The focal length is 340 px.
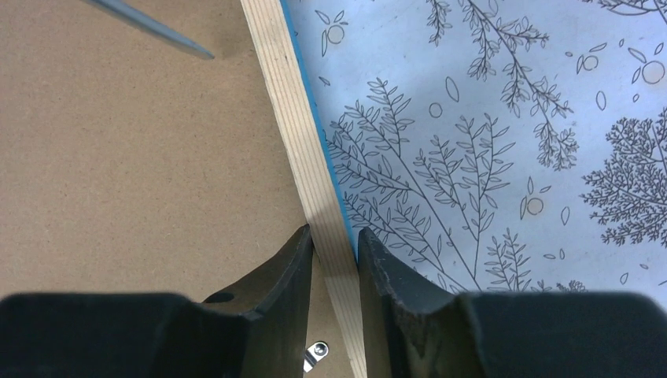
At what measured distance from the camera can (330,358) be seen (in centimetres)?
15.8

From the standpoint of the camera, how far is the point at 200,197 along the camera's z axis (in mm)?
152

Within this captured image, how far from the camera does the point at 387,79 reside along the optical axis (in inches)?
5.90

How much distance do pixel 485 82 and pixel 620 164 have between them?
0.228 ft

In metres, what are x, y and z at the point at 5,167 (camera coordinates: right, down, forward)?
(-0.154, -0.012, 0.156)

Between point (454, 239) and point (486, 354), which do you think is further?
point (454, 239)

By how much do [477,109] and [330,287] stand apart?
0.10m

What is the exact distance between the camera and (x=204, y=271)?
156mm

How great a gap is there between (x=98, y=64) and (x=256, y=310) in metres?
0.15

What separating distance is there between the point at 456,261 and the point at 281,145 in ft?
0.31

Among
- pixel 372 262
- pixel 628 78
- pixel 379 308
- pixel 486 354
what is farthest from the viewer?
pixel 628 78

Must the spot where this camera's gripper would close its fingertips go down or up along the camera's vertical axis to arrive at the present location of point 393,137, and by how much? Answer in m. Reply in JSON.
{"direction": "up", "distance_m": 0.043}

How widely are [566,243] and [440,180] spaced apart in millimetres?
64

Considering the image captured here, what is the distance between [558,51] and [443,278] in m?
0.11

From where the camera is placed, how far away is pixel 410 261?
0.16 m

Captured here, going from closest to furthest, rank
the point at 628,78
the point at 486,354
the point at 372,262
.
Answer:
the point at 486,354 → the point at 372,262 → the point at 628,78

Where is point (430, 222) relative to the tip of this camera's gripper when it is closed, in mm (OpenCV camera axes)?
(44, -5, 7)

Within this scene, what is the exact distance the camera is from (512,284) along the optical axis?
0.16m

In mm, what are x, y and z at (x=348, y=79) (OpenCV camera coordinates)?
(5, -50, 151)

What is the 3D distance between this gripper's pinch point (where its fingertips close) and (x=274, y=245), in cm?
2.8

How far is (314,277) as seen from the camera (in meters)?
0.15

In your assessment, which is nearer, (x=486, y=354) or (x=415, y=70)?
(x=486, y=354)

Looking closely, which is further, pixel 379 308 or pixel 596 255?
pixel 596 255

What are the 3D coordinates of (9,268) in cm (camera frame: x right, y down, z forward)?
(-15.8, 3.7, 16.3)

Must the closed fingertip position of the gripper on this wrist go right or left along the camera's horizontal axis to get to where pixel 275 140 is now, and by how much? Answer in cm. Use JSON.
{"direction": "left", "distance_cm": 2.5}

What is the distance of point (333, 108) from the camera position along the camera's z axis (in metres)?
0.15

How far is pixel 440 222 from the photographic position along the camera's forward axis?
0.16 metres
